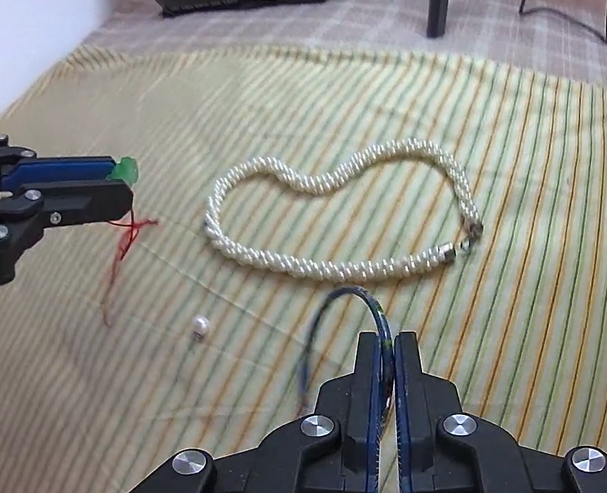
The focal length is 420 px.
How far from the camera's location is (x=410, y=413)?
0.080 m

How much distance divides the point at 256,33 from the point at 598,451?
403mm

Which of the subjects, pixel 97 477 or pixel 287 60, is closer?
pixel 97 477

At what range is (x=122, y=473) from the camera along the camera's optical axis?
0.566 ft

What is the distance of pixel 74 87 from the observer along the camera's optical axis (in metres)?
0.397

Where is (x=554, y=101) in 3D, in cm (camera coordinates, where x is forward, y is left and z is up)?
(23.2, -16.7, 10.1)

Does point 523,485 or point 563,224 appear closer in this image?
point 523,485

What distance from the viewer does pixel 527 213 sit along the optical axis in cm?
19.4

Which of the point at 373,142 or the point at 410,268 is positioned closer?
the point at 410,268

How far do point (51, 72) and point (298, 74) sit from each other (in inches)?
14.02

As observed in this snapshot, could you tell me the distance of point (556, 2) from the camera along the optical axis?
311mm

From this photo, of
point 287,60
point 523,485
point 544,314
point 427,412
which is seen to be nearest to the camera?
point 523,485

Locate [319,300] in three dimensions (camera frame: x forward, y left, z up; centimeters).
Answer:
(19.6, -0.8, -2.5)

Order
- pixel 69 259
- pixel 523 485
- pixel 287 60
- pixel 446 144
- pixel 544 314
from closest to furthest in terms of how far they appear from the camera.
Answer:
pixel 523 485, pixel 544 314, pixel 446 144, pixel 69 259, pixel 287 60

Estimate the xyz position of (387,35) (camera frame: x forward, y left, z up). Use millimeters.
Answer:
(316, -66, 181)

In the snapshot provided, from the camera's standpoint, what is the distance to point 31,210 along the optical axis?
12.9 cm

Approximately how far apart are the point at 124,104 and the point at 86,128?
0.043 m

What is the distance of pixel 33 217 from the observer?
0.130 m

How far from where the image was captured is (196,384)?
0.189m

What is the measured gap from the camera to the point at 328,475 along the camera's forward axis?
6.9 centimetres

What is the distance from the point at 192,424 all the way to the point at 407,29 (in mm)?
336

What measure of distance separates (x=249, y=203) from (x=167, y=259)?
0.058 meters

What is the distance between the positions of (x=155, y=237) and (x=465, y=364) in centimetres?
18.8
